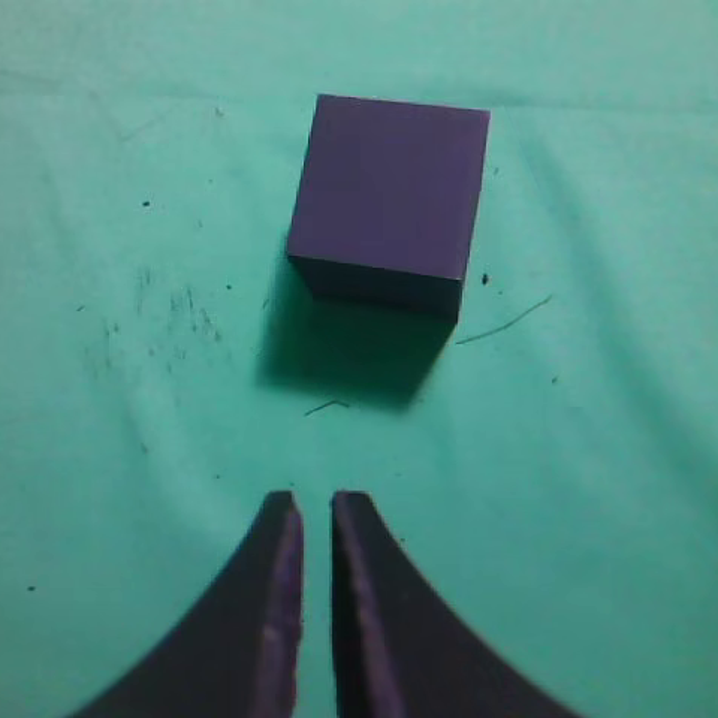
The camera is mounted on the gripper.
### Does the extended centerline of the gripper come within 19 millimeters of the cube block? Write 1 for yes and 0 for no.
0

